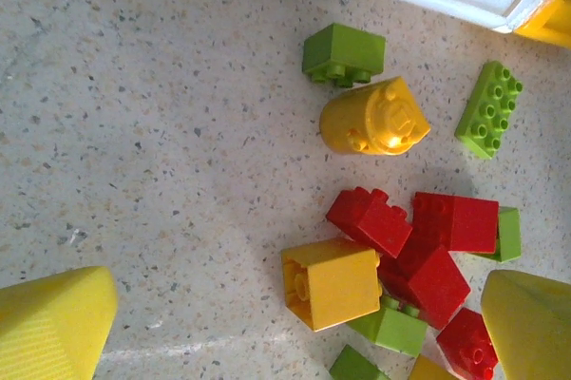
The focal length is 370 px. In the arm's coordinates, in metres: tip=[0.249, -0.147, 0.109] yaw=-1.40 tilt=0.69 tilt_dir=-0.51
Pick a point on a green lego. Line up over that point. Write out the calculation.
Green lego: pixel (492, 104)
Spot straight below the gripper: (207, 229)
Gap right in the image ≈ 0.194 m
Gap up in the image ≈ 0.075 m
Image right, in the arm's axes = (cos(yaw), sin(yaw)) = (cos(-1.40), sin(-1.40)) = (0.170, -0.985)
Image up, in the arm's axes = (-sin(yaw), cos(yaw)) = (0.985, 0.170)
Move = gap right × image right + gap up × image up = 0.194 × (0.170, -0.985) + 0.075 × (0.985, 0.170) = (0.107, -0.178) m
New position = tip + move = (0.249, -0.147) + (0.107, -0.178) = (0.356, -0.325) m
Distance to move = √(0.107² + (-0.178)²) = 0.208 m
Lined up before moving (within 0.02 m)? 0.208 ≥ 0.02, so no
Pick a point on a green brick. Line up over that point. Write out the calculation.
Green brick: pixel (392, 328)
Spot straight below the gripper: (207, 229)
Gap right in the image ≈ 0.088 m
Gap up in the image ≈ -0.052 m
Image right, in the arm's axes = (cos(yaw), sin(yaw)) = (cos(-1.40), sin(-1.40)) = (0.170, -0.985)
Image up, in the arm's axes = (-sin(yaw), cos(yaw)) = (0.985, 0.170)
Move = gap right × image right + gap up × image up = 0.088 × (0.170, -0.985) + (-0.052) × (0.985, 0.170) = (-0.036, -0.096) m
New position = tip + move = (0.249, -0.147) + (-0.036, -0.096) = (0.213, -0.243) m
Distance to move = √((-0.036)² + (-0.096)²) = 0.103 m
Lined up before moving (within 0.02 m)? 0.103 ≥ 0.02, so no
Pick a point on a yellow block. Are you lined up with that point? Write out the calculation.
Yellow block: pixel (332, 284)
Spot straight below the gripper: (207, 229)
Gap right in the image ≈ 0.052 m
Gap up in the image ≈ -0.024 m
Image right, in the arm's axes = (cos(yaw), sin(yaw)) = (cos(-1.40), sin(-1.40)) = (0.170, -0.985)
Image up, in the arm's axes = (-sin(yaw), cos(yaw)) = (0.985, 0.170)
Move = gap right × image right + gap up × image up = 0.052 × (0.170, -0.985) + (-0.024) × (0.985, 0.170) = (-0.015, -0.055) m
New position = tip + move = (0.249, -0.147) + (-0.015, -0.055) = (0.234, -0.202) m
Distance to move = √((-0.015)² + (-0.055)²) = 0.057 m
Lined up (within 0.02 m)? 0.057 ≥ 0.02, so no
